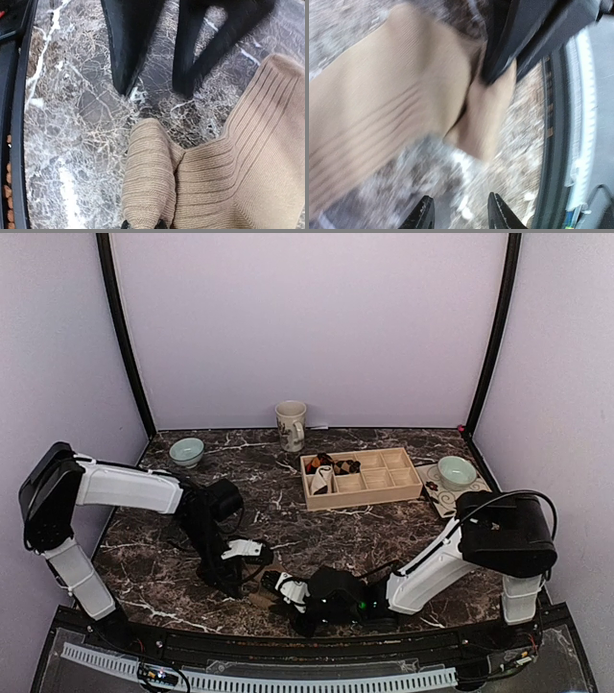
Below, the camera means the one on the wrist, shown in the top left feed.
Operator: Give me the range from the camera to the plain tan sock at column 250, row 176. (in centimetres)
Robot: Close to 11.5 centimetres.
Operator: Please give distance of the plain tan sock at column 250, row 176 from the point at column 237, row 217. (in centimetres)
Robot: I get 2.6 centimetres.
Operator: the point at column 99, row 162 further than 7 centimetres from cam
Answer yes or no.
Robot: yes
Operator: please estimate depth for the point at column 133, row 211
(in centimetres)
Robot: Estimated at 8.3 centimetres.
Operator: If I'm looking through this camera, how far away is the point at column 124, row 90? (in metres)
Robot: Around 0.110 metres.
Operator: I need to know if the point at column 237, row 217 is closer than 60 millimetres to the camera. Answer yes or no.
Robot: no
